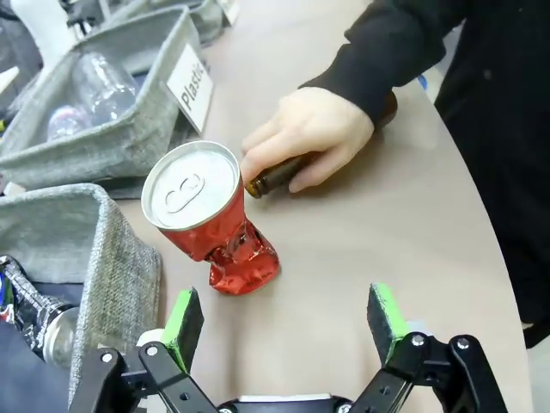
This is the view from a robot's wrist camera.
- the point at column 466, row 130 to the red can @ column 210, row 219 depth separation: 17.7 cm
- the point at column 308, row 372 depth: 19.9 cm
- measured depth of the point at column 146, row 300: 20.4 cm
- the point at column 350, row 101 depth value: 25.0 cm
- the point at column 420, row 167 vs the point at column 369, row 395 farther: The point at column 420, row 167
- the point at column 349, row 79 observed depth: 24.9 cm
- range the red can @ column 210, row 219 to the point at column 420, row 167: 25.2 cm
